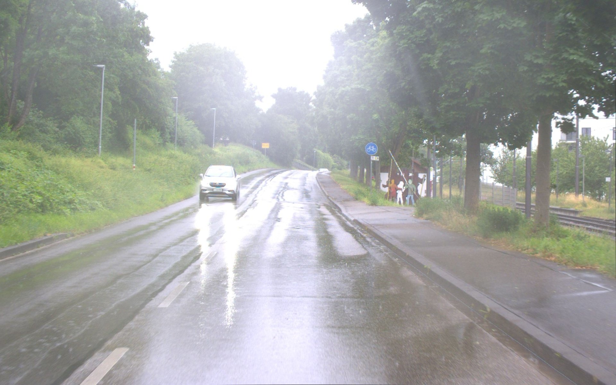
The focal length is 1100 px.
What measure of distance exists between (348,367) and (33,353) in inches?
108

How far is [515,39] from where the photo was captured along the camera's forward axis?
20.5 metres

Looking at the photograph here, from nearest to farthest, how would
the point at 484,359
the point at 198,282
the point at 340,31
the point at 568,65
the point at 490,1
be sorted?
the point at 484,359
the point at 198,282
the point at 568,65
the point at 490,1
the point at 340,31

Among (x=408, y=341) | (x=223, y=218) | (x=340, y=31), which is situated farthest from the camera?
(x=340, y=31)

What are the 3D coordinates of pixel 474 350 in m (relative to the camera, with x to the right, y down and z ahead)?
(1.50, 1.43, 9.79)

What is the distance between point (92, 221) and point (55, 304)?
14787 mm

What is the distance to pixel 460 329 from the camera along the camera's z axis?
11.3 metres

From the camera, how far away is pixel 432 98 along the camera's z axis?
31.3 m

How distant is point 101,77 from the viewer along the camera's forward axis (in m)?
57.5

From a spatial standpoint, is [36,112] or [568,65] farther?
[36,112]

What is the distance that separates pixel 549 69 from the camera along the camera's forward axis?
20314mm

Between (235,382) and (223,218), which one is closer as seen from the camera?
(235,382)

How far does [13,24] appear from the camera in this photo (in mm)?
37477

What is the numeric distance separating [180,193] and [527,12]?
2738cm

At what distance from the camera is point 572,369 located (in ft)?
27.7

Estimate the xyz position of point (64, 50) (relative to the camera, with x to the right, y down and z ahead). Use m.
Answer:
(-11.46, -6.49, 52.16)

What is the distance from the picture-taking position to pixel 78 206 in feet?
96.7

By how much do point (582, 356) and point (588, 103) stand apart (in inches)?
552

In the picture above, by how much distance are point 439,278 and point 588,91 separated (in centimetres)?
600

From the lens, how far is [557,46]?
20379mm

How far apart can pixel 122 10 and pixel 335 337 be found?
47.7 metres

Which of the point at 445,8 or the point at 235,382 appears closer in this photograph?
the point at 235,382

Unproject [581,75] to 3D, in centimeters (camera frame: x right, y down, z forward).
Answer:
(504, -205, 2014)
